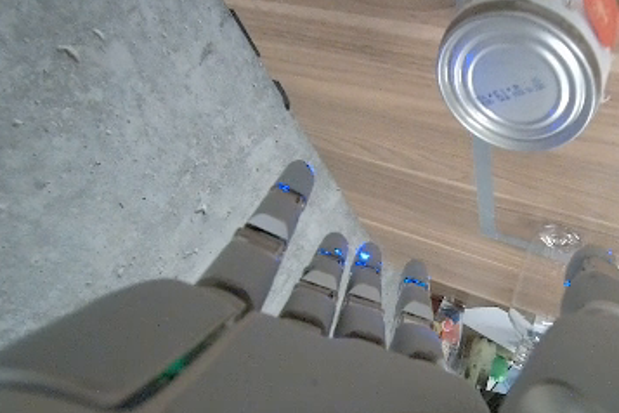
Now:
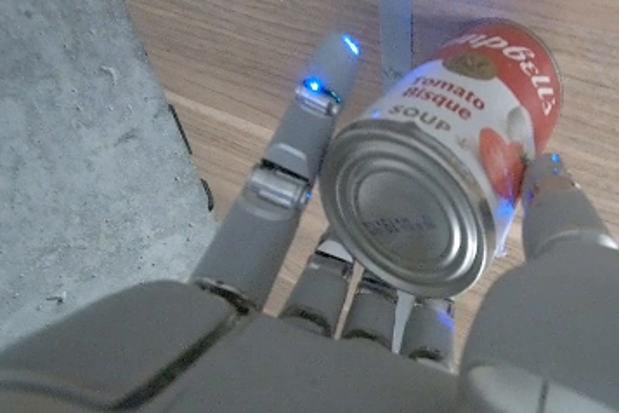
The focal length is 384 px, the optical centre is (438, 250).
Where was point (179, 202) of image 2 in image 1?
[261, 106]
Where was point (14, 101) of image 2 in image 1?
[118, 42]
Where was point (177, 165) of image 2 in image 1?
[251, 71]
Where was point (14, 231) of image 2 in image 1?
[157, 161]
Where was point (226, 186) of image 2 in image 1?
[299, 81]
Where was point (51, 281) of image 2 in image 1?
[193, 197]
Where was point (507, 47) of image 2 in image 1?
out of view
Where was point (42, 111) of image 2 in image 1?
[140, 46]
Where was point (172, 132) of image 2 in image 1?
[239, 38]
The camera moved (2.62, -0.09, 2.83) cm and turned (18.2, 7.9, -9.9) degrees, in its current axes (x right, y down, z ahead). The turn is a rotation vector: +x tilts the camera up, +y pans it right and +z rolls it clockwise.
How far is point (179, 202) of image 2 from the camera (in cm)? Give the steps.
Match in image 1: (261, 106)
Lens distortion: small, but non-square pixels can throw off triangulation
Depth ≈ 36.1 cm
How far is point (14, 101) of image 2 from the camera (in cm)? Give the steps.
Match in image 1: (118, 42)
Lens distortion: small, but non-square pixels can throw off triangulation
Depth ≈ 23.8 cm
